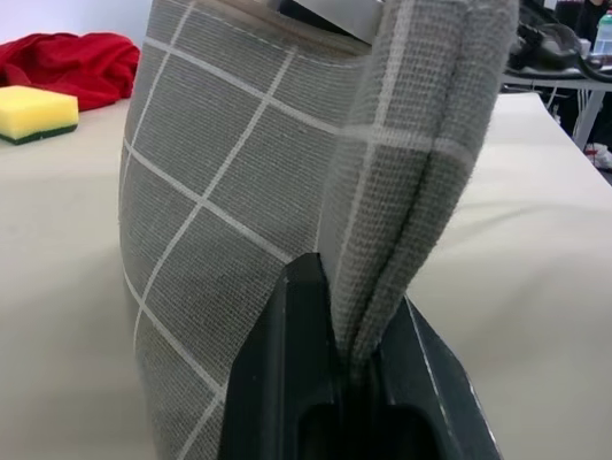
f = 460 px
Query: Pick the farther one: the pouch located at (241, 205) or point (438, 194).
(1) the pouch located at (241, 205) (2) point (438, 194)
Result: 1
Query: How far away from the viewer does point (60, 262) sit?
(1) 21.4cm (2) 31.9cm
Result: 1
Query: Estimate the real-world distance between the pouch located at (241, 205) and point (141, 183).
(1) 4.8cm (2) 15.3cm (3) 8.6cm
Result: 1
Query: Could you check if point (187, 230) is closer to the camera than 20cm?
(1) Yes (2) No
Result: 1
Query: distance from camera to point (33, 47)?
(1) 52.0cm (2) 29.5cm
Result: 1
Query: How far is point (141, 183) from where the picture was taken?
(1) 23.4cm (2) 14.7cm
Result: 2
